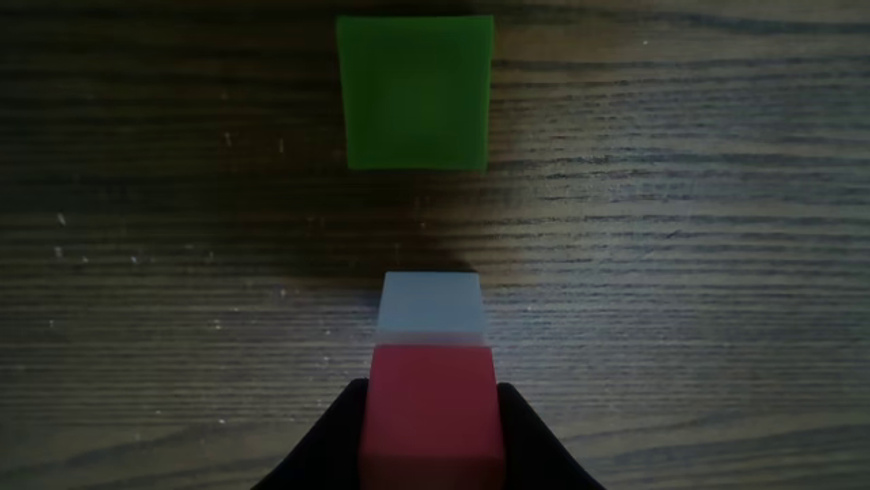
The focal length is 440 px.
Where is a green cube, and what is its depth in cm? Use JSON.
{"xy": [415, 60], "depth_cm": 7.6}
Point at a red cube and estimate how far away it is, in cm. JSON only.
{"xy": [430, 447], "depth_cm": 7.5}
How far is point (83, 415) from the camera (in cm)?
15.1
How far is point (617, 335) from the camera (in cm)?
13.3
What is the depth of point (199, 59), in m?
0.099
